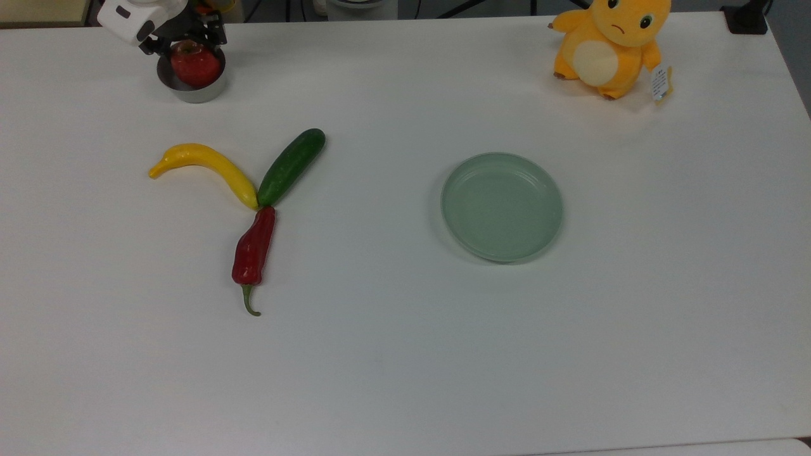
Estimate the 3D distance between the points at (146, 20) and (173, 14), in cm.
4.4
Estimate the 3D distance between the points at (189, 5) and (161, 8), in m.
0.065
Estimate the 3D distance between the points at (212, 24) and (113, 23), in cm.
16.4
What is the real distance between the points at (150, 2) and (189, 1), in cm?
8.5
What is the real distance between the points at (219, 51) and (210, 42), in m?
0.040
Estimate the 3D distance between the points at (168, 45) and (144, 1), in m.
0.156
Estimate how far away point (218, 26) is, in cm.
89.8
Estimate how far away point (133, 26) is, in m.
0.770
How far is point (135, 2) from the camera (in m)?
0.763
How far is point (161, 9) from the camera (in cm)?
77.5
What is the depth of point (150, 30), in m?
0.791
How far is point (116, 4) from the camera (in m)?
0.771
